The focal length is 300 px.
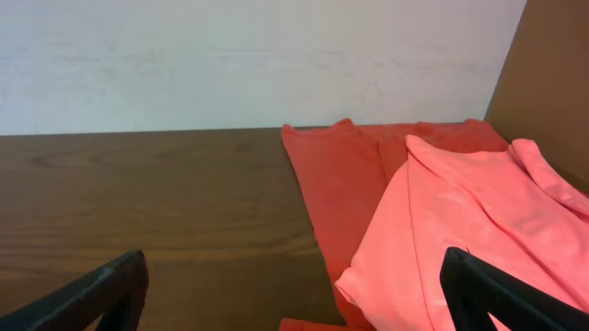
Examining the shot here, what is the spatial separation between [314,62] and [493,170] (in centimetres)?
35.2

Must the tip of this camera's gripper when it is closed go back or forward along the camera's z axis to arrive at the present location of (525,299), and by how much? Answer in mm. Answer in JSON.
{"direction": "back", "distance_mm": 31}

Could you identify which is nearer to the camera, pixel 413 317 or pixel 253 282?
pixel 413 317

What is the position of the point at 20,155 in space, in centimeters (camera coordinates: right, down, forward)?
(-44.2, -1.4, 48.2)

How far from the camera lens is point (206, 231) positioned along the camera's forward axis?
34.8 centimetres

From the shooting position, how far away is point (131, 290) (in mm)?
87

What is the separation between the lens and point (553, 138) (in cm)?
52.1

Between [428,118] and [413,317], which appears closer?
[413,317]

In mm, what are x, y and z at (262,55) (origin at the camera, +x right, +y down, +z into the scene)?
(-53, -197, 540)

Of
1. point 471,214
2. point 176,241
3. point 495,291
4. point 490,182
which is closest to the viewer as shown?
point 495,291

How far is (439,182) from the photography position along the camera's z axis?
1.387ft

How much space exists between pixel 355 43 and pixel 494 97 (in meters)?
0.34

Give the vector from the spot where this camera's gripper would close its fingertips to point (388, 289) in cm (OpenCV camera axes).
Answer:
(9.0, 8.1, 18.1)

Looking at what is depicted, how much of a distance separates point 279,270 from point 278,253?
23mm

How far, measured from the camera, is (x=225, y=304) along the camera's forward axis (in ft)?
0.88

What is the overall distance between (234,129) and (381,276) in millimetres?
409

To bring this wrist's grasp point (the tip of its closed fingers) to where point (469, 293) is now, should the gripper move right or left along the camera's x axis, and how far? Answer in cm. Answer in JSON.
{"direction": "right", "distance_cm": 4.7}

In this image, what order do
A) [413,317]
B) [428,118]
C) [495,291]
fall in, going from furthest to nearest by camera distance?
[428,118]
[413,317]
[495,291]

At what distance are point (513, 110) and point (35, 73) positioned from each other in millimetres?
891

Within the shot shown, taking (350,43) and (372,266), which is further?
(350,43)

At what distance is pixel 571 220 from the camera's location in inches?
13.88

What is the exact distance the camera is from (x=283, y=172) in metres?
0.46

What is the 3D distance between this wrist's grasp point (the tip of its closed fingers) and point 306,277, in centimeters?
21.7

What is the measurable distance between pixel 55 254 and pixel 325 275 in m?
0.28

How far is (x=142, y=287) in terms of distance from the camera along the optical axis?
9.3 cm

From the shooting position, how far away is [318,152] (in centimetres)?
50.3

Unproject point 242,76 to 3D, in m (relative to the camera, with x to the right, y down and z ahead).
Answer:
(-0.091, -0.162, 0.553)
